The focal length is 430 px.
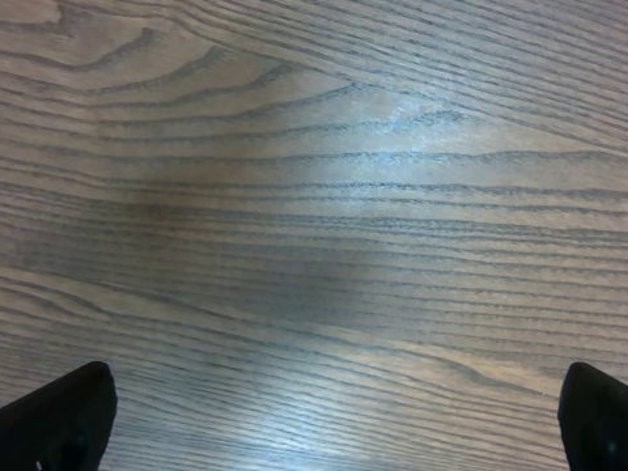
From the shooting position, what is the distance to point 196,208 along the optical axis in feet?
0.673

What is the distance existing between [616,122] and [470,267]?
0.104 metres

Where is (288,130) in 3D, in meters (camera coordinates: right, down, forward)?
(-0.012, -0.049, 0.200)

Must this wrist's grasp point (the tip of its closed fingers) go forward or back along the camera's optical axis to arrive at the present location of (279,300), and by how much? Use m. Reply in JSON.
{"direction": "forward", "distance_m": 0.120}

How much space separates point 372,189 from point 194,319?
0.110 m

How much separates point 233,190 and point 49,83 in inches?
3.66

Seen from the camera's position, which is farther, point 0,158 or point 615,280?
point 615,280

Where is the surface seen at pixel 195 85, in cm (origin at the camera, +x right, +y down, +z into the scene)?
(-5.4, -6.8, 19.5)

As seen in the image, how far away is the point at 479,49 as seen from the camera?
0.649ft

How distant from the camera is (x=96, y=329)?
0.213 metres

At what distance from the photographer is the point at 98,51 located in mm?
191

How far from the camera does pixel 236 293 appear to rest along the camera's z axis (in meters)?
0.213

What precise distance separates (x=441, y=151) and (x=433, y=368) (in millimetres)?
115

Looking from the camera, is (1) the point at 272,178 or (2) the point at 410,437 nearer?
(1) the point at 272,178

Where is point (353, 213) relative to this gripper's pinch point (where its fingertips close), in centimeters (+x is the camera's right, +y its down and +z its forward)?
(1.7, -4.5, 11.4)

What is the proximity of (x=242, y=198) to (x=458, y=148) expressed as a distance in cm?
10.8

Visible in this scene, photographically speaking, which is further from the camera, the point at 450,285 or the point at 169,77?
the point at 450,285

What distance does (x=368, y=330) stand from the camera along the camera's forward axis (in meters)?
0.220

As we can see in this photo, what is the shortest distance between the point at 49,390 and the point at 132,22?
0.167 metres

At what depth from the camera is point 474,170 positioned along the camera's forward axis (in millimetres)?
208

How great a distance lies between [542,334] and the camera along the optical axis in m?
0.225

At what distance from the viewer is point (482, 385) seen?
229mm

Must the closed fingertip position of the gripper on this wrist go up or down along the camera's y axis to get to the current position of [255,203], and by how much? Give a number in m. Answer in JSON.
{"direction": "up", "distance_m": 0.049}

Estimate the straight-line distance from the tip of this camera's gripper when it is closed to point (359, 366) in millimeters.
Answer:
135

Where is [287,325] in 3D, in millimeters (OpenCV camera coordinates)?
(-13, 46, 218)
